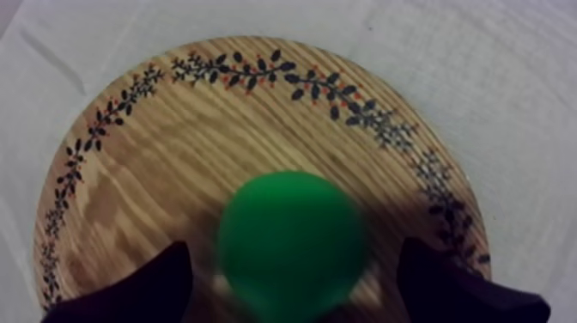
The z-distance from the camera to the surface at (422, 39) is 185 millimetres.
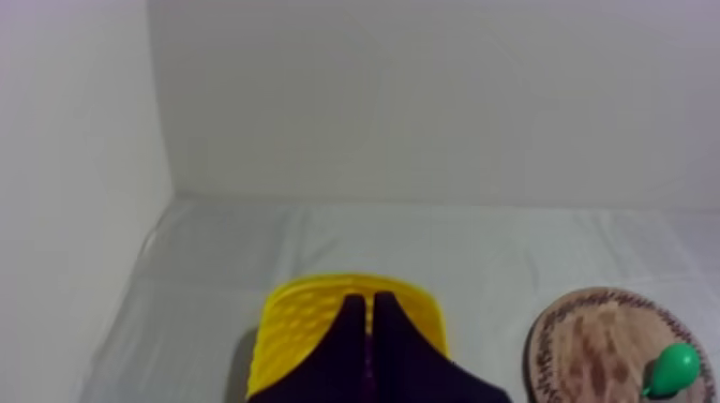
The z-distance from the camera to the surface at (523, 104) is 658 millimetres.
